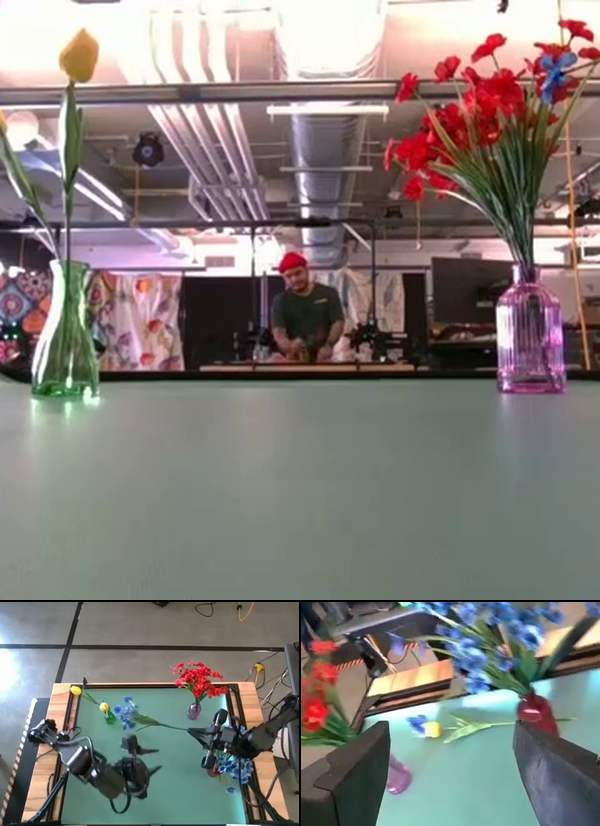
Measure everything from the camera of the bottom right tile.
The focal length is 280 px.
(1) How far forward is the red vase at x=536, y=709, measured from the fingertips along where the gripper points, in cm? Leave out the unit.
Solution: 32.9
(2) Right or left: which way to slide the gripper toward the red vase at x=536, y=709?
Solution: right
